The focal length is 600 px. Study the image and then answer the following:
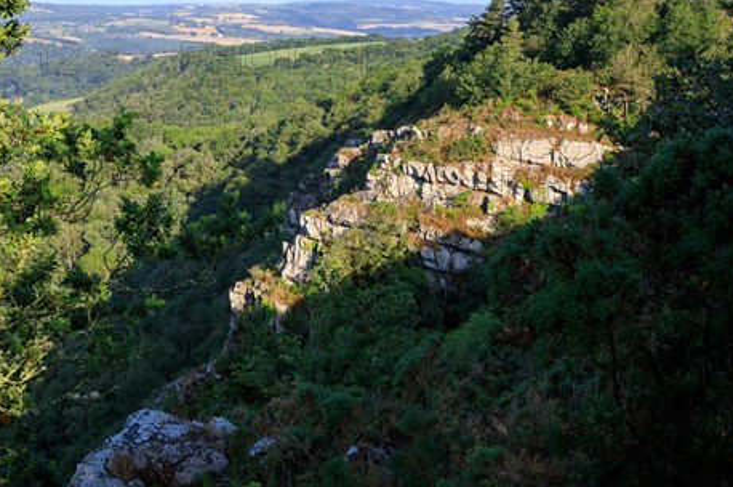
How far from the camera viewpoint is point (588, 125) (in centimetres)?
3088

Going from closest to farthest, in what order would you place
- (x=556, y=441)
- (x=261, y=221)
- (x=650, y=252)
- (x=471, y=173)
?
1. (x=650, y=252)
2. (x=556, y=441)
3. (x=261, y=221)
4. (x=471, y=173)

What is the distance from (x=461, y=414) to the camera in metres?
11.0

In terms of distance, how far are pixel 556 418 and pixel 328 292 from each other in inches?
781

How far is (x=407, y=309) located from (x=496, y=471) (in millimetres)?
17248

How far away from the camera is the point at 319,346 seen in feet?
74.5

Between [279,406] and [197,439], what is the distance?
11.7ft

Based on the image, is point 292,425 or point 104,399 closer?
point 292,425

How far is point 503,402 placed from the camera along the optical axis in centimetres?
1097

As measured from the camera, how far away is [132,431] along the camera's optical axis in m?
8.16

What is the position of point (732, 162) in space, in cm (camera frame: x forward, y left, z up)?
(441, -262, 58)

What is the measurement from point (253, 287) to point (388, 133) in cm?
1393

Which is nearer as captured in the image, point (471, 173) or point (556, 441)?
point (556, 441)

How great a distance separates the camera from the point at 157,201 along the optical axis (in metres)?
7.67

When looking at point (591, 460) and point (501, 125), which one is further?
point (501, 125)

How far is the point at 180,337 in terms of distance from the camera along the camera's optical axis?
42.3m

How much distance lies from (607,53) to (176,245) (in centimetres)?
3071

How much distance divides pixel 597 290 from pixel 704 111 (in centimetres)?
433

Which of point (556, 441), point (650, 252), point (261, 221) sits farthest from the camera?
point (261, 221)

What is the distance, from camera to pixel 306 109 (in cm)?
7739

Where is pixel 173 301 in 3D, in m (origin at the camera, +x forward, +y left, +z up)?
(47.30, 15.46, -4.67)

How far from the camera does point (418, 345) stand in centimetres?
1936

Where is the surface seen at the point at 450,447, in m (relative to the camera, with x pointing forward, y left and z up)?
(7.61, -1.05, -2.55)
